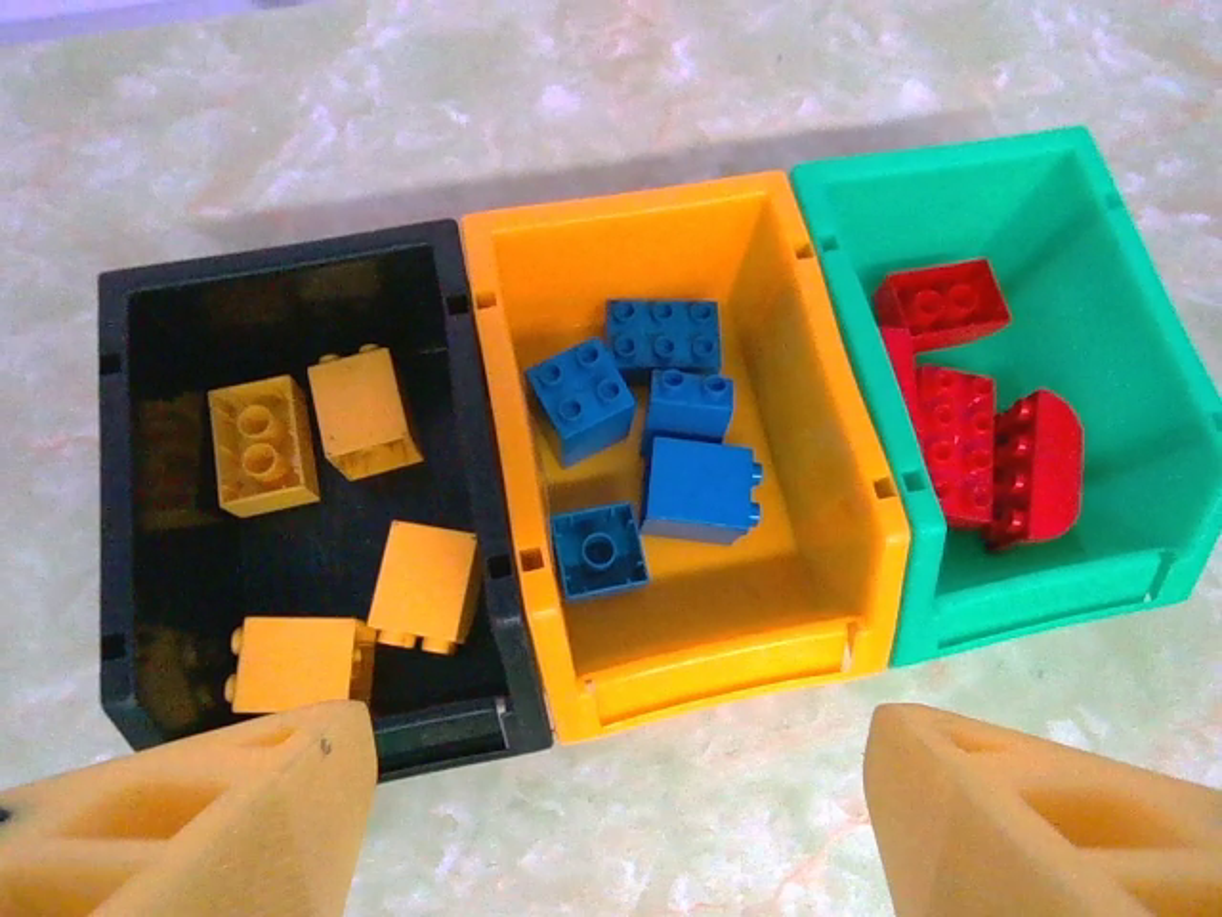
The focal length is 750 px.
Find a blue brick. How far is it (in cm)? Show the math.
Pixel: (579, 386)
Edges: (561, 352), (605, 448)
Apparent size = sqrt((605 - 561)^2 + (448 - 352)^2) = 106 px
True size ≈ 4.3 cm
Distance = focal length * true size / apparent size = 750 * 4.3 / 106 = 30.4 cm
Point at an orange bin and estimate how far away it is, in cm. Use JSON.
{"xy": [760, 606], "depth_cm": 29.9}
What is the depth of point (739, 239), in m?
0.292
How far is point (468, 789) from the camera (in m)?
0.278
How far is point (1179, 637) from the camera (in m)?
0.307
